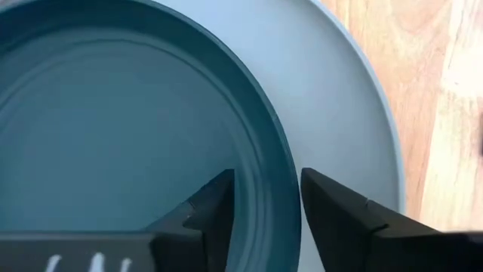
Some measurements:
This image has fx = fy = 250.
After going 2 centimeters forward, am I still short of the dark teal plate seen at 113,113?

Yes.

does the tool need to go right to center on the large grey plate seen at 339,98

Yes.

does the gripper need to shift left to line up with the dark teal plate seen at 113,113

Yes.

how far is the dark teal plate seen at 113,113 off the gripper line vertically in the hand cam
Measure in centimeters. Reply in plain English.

2.1 centimeters up.

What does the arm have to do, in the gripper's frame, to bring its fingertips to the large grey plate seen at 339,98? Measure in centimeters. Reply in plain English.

Move 4.3 centimeters right, 3.0 centimeters up and 3.8 centimeters forward.

